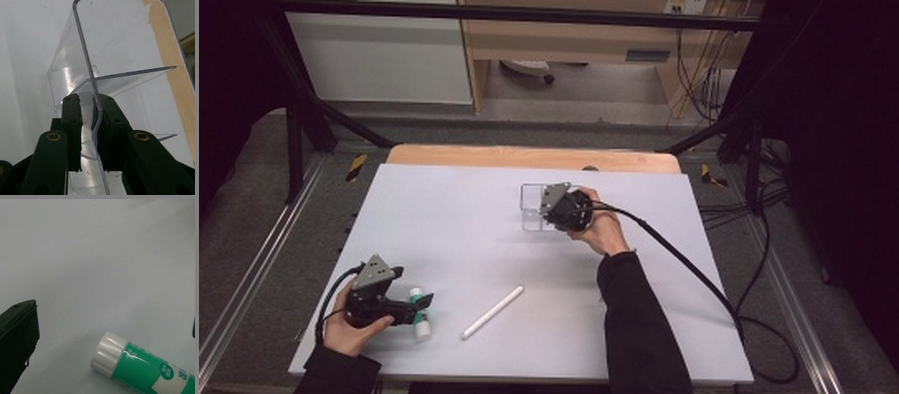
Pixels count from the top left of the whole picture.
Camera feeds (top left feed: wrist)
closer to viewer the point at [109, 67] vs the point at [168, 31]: The point at [109, 67].
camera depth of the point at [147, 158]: 0.06 meters.
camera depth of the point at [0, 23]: 0.16 meters.
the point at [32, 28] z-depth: 0.18 meters.
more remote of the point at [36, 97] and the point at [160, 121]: The point at [160, 121].
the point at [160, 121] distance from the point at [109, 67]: 0.10 meters.
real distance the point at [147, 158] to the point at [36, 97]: 0.13 meters.
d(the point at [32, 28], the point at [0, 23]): 0.03 meters.
